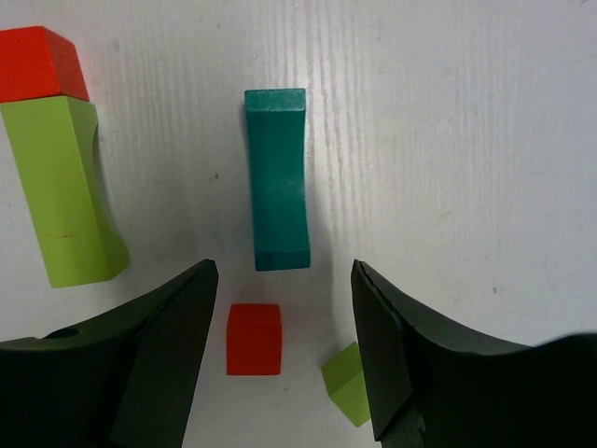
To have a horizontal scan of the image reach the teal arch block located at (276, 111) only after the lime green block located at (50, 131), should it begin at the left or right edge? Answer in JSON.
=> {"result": "left"}
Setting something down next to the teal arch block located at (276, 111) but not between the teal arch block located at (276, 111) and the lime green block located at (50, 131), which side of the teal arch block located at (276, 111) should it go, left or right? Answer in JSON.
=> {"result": "right"}
